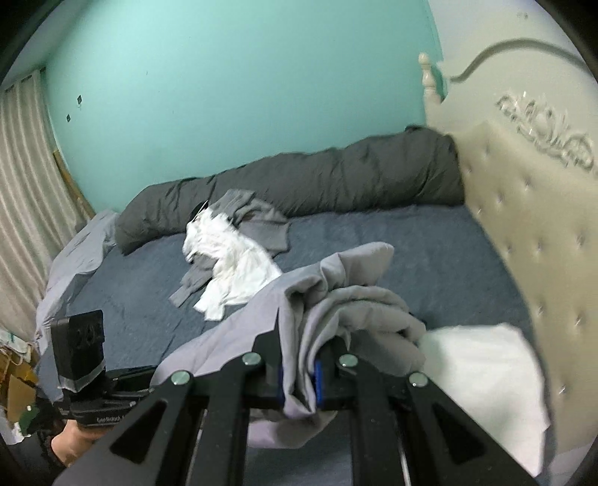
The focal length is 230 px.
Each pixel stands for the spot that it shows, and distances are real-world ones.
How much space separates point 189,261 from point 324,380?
85.0 centimetres

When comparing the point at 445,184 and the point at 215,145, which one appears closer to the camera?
the point at 445,184

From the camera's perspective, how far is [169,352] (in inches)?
21.24

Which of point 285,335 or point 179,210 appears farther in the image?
point 179,210

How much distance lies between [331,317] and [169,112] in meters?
1.394

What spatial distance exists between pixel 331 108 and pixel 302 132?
0.608 feet

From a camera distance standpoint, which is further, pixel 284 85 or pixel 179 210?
pixel 179 210

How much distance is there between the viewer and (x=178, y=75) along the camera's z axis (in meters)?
0.809

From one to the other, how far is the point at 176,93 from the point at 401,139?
1.139m

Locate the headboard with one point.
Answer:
[523,224]

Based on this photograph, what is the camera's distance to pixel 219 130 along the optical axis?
3.313 ft

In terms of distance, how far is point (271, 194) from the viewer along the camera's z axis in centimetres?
86.7

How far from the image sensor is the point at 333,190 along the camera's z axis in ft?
2.579

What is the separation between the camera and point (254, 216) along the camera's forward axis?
2.677 ft

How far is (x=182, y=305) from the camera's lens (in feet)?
2.209

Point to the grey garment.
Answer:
(355, 299)

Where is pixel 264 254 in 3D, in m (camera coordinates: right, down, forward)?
(-0.107, -0.007, 0.726)

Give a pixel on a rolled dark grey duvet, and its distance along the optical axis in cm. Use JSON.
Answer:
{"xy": [299, 180], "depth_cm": 83.6}

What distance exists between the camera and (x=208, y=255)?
77.0cm

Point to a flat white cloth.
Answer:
(486, 381)

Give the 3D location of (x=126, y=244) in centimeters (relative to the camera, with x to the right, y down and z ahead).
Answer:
(-94.7, -6.6, 101.6)

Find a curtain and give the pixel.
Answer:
[22,187]
